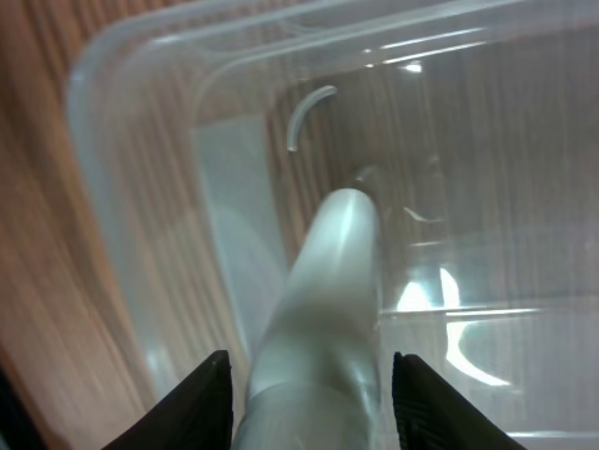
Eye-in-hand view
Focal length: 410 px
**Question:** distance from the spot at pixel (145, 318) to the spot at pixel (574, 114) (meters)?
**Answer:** 0.221

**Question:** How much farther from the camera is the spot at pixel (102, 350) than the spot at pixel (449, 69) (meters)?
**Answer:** 0.084

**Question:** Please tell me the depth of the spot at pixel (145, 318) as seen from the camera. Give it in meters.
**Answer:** 0.221

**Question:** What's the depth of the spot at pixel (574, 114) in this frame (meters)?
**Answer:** 0.147

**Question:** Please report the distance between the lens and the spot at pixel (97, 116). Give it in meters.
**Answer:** 0.187

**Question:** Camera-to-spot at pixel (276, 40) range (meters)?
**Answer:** 0.161

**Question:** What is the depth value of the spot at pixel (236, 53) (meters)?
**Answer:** 0.165

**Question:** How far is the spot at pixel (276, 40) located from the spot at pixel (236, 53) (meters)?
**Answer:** 0.017

